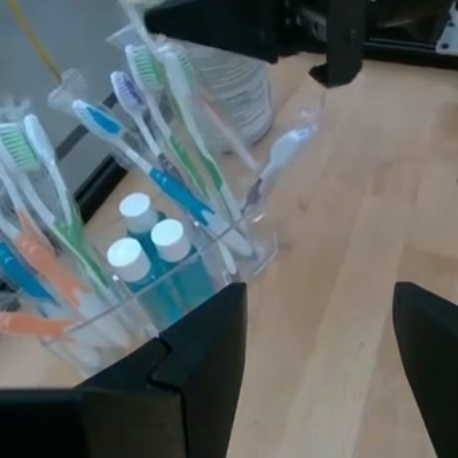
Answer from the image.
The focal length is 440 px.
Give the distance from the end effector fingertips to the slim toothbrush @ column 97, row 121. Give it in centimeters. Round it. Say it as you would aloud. twenty-two centimetres
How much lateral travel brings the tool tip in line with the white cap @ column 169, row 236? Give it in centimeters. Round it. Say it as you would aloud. left eight centimetres
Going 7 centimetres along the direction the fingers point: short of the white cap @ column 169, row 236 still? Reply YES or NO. YES
